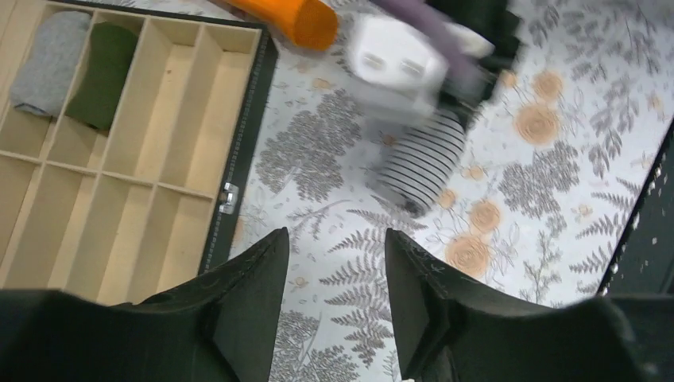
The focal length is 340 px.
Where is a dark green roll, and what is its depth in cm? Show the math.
Pixel: (98, 76)
Opposite edges: (86, 125), (118, 26)
Apparent size = sqrt((118 - 86)**2 + (125 - 26)**2) = 104 px
Actual size ~ 10.3 cm
Distance = focal length * actual size / apparent size = 340 * 10.3 / 104 = 33.7 cm
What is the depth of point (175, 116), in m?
0.313
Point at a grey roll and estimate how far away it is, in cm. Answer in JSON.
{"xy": [48, 64], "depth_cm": 32.7}
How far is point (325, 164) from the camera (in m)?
0.346
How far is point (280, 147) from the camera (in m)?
0.353
